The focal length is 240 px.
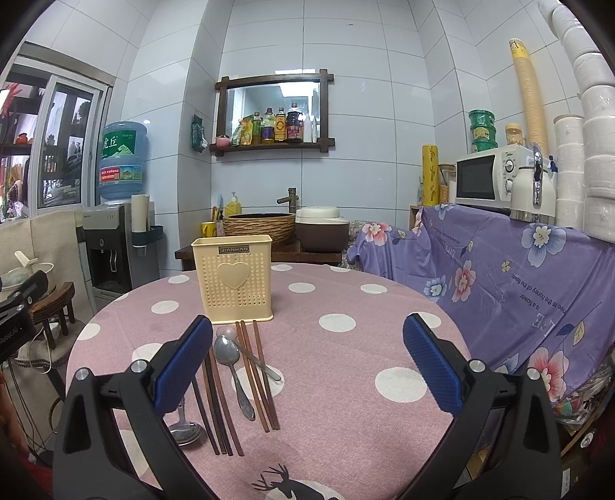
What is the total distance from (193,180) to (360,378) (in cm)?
128.0

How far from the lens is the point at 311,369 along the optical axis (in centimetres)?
29.8

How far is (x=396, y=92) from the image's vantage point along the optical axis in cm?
124.8

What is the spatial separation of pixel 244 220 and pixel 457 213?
3.110ft

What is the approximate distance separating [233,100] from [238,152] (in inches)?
15.28

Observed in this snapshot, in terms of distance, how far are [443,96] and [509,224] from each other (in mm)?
1060

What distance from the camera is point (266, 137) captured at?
127.2cm

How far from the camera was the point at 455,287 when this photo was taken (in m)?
0.79

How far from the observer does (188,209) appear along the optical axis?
116.1 centimetres

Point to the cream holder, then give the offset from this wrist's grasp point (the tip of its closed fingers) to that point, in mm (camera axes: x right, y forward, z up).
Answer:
[233, 279], offset (-134, 280, -19)

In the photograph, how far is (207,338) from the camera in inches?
3.87

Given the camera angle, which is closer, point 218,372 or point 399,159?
point 218,372

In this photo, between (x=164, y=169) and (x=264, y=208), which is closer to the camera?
(x=164, y=169)

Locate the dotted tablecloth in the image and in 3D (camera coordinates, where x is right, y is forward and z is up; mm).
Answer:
(346, 308), at (85, 488, -127)

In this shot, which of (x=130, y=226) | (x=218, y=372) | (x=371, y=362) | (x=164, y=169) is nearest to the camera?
(x=218, y=372)

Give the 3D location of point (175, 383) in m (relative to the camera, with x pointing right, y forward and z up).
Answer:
(-0.047, 0.065, -0.048)

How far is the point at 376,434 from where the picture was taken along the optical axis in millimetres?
181

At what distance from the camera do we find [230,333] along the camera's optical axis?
37.1 centimetres

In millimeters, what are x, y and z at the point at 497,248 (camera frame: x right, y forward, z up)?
(616, 577, 0)
